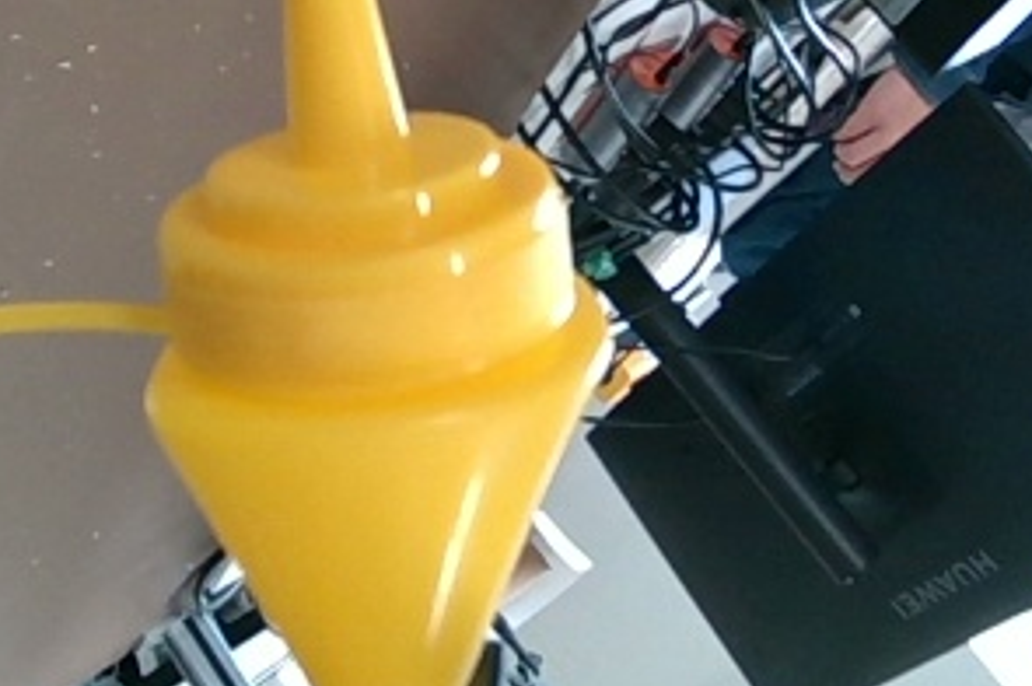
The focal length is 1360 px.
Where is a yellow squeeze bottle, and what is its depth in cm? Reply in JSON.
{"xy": [372, 376], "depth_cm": 11.2}
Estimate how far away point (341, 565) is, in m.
0.115
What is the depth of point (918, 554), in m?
1.044
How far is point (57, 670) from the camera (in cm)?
113.9
